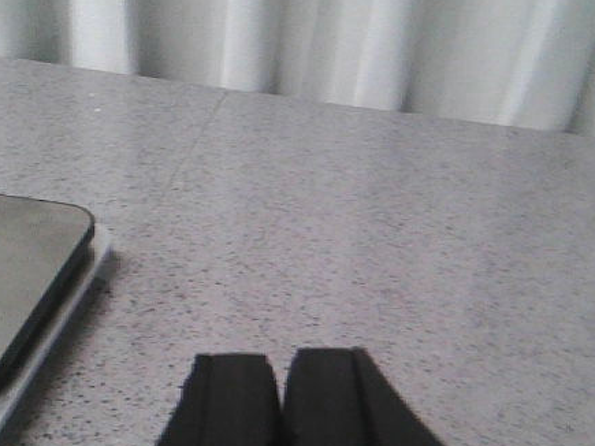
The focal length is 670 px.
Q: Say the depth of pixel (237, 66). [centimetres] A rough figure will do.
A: Roughly 65 centimetres.
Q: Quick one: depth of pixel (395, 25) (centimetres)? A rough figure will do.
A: 62 centimetres.
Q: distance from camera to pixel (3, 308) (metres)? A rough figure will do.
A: Roughly 0.29 metres.
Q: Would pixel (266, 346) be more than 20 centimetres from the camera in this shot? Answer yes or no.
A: Yes.
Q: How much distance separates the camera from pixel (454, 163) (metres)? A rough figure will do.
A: 0.56 metres, roughly.
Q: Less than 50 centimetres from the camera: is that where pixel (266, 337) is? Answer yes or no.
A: Yes.
